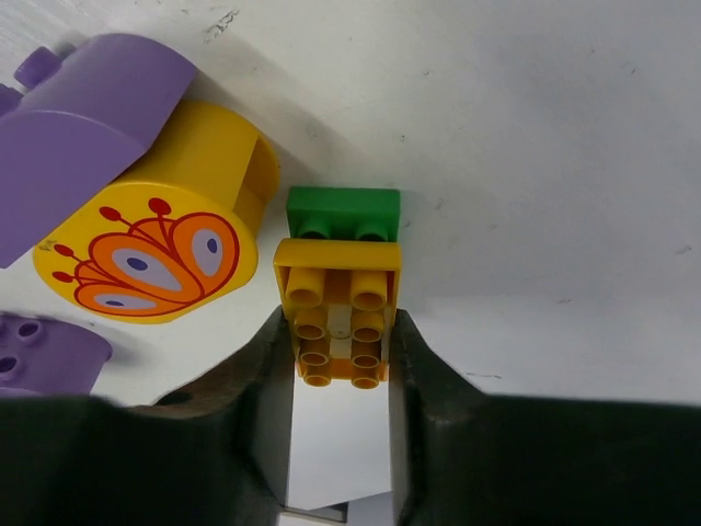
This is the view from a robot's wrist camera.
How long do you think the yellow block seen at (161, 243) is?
It comes to about 0.068 m.

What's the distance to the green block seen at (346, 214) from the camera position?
Somewhere near 0.119 m.

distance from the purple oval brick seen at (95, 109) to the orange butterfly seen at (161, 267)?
It comes to 0.039 m.

